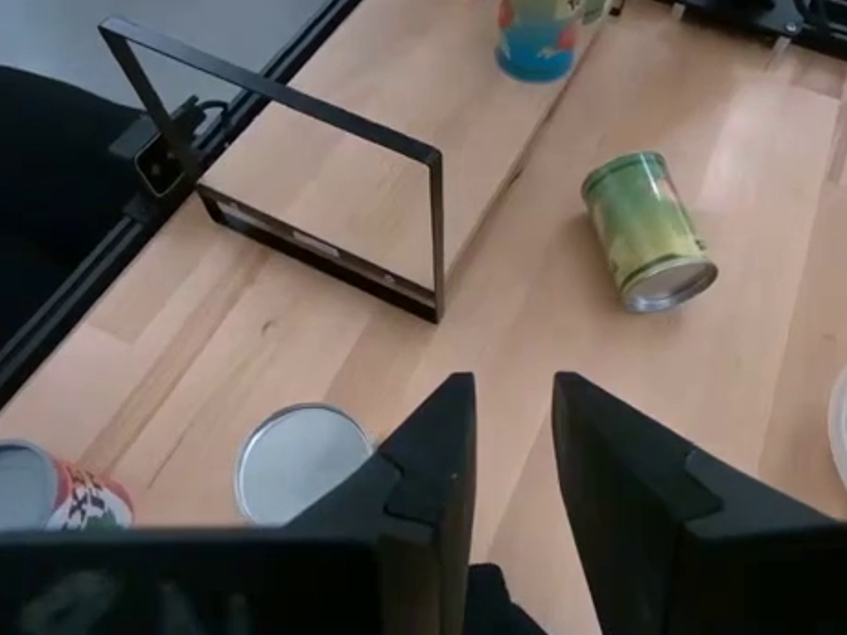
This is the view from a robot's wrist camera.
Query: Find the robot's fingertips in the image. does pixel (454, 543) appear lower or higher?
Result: lower
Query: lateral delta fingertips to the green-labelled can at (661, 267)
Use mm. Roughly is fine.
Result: right by 121 mm
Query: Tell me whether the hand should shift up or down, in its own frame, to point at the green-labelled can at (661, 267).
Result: down
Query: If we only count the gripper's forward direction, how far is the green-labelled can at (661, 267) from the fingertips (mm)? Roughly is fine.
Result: 280 mm
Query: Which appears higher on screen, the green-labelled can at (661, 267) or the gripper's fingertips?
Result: the green-labelled can at (661, 267)
